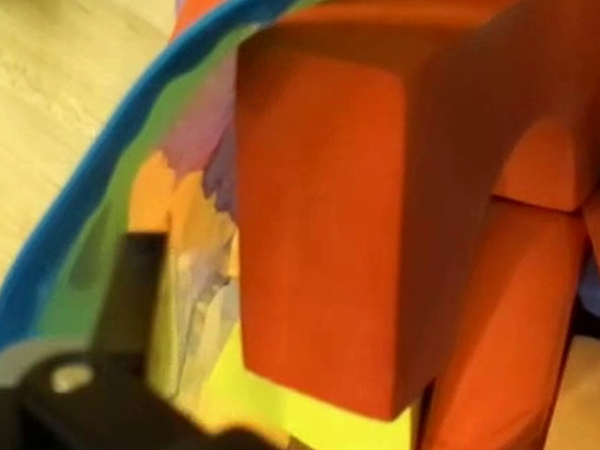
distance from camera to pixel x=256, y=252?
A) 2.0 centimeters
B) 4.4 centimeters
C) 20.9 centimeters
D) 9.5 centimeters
C
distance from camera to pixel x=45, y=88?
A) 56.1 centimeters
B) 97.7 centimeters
A
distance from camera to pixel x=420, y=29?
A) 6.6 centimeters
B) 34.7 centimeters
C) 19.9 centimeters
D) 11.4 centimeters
C
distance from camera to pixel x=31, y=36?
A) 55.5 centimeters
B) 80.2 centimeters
A
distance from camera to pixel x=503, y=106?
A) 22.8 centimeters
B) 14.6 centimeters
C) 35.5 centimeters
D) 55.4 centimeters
A
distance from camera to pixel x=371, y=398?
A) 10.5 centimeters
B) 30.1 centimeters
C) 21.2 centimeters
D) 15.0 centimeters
C
